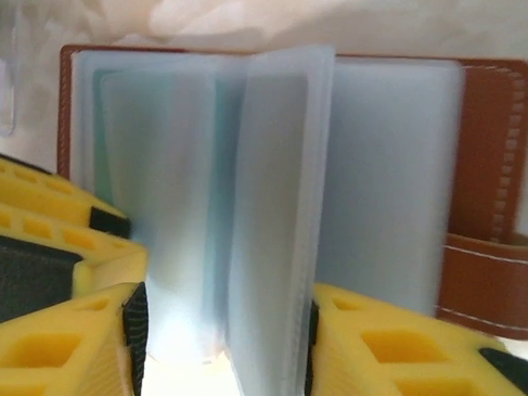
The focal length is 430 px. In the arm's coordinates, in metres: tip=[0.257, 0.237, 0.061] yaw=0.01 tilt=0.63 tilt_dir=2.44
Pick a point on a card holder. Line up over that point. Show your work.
Card holder: pixel (496, 127)
Going straight down, the gripper lands at: (258, 274)
Offset right in the picture ≈ 0.053 m
Offset up in the picture ≈ 0.038 m
Picture right, in the arm's axes = (cos(yaw), sin(yaw)) = (cos(0.01), sin(0.01)) = (1.000, 0.010)
Picture up, in the arm's axes = (-sin(yaw), cos(yaw)) = (-0.010, 1.000)
Move = offset right * picture right + offset up * picture up = 0.053 * (1.000, 0.010) + 0.038 * (-0.010, 1.000) = (0.053, 0.039) m
Target = tip + move = (0.257, 0.237) + (0.053, 0.039) = (0.310, 0.276) m
Length of the move = sqrt(0.053^2 + 0.039^2) = 0.066 m
Lined up before moving (within 0.02 m)? 0.066 >= 0.02, so no
